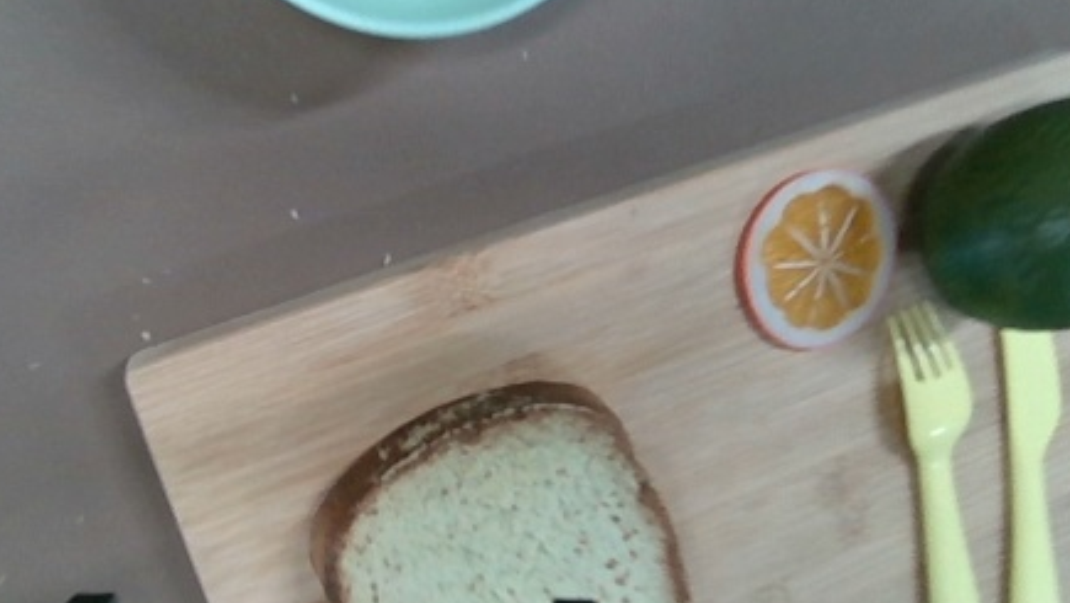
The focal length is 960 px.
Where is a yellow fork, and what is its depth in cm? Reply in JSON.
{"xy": [935, 392], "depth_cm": 31.9}
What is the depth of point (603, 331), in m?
0.29
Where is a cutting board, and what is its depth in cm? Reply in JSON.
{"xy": [773, 449], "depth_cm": 31.9}
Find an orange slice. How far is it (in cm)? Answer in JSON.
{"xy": [817, 252], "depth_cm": 30.2}
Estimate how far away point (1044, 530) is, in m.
0.35
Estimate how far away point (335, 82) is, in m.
0.27
